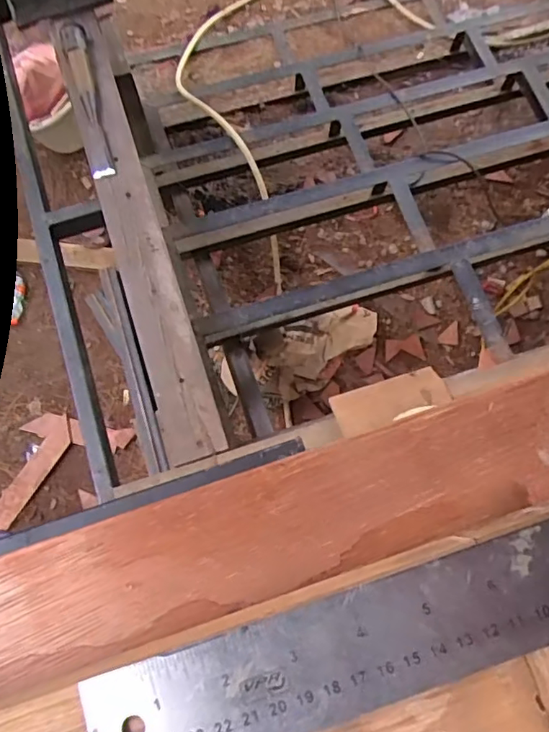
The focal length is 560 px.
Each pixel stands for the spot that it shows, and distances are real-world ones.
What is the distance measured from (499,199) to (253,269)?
32.42 inches

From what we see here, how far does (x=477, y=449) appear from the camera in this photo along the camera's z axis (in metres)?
0.275

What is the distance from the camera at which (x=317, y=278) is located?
1.674m

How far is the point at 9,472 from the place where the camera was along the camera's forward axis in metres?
1.492

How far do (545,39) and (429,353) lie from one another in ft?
3.869

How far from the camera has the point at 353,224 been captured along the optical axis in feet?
5.618

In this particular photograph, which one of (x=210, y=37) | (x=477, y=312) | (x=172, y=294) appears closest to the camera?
(x=172, y=294)

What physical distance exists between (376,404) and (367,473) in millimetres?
628

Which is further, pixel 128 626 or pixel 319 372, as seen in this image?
pixel 319 372

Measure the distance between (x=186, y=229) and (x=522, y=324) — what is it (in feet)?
3.529

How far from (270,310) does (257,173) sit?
613 mm

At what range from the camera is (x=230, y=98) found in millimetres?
1741

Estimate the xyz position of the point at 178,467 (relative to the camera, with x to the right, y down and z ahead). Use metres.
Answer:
(-0.151, 0.159, 0.868)

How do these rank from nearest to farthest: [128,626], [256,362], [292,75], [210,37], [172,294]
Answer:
1. [128,626]
2. [172,294]
3. [256,362]
4. [292,75]
5. [210,37]

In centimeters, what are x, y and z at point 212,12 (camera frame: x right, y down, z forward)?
(-21.7, -123.1, 193.6)

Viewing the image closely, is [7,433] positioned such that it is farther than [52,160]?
No

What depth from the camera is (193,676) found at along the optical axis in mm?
196

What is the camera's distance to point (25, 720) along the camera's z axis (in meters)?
0.196

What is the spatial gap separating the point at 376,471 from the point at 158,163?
1.353 m

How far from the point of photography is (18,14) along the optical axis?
106.9cm

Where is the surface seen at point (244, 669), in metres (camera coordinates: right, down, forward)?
(-0.011, 0.109, 0.197)

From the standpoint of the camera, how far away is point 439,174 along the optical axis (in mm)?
1411
